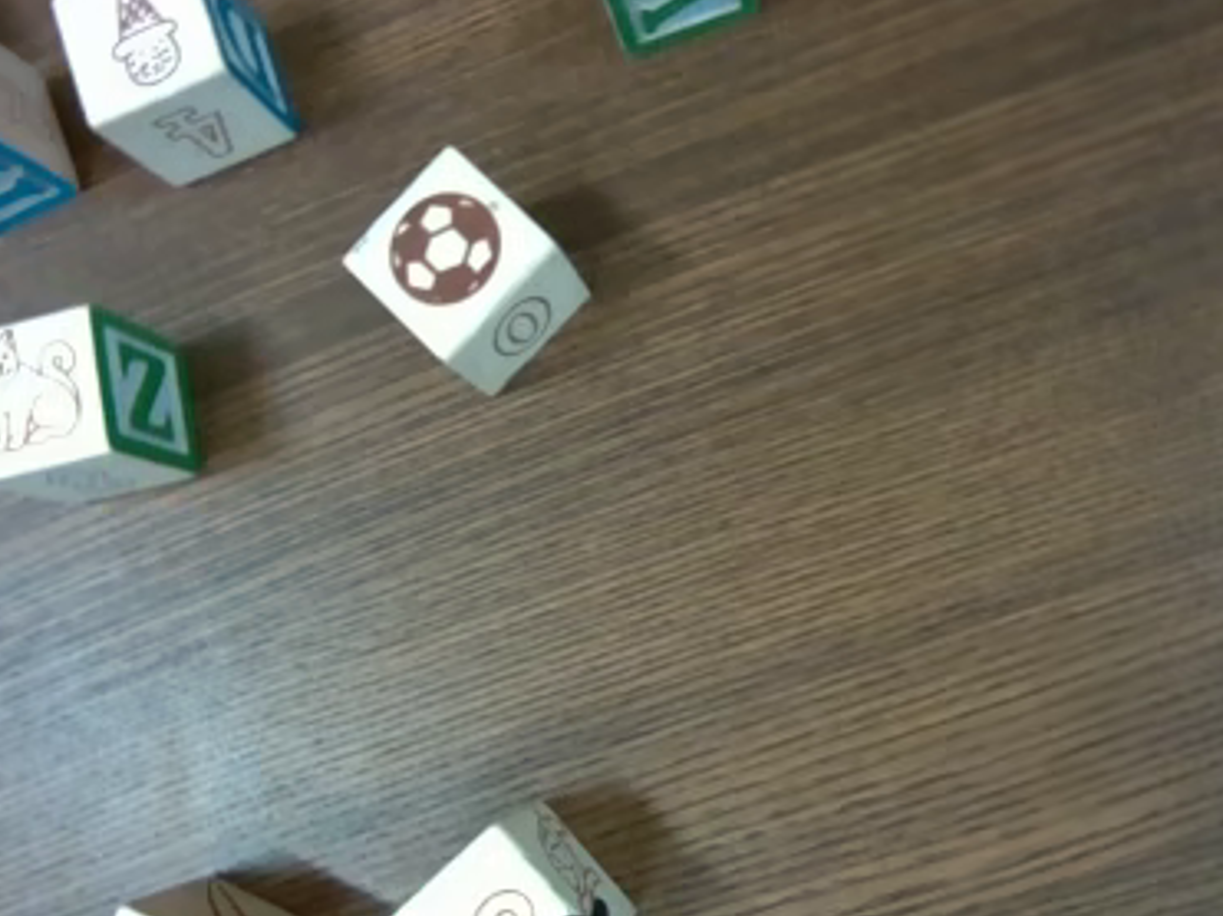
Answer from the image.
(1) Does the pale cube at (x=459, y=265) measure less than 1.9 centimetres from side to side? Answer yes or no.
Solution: no
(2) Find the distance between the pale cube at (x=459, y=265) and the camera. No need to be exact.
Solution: 20 centimetres
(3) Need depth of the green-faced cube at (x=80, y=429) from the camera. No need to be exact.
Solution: 20 centimetres
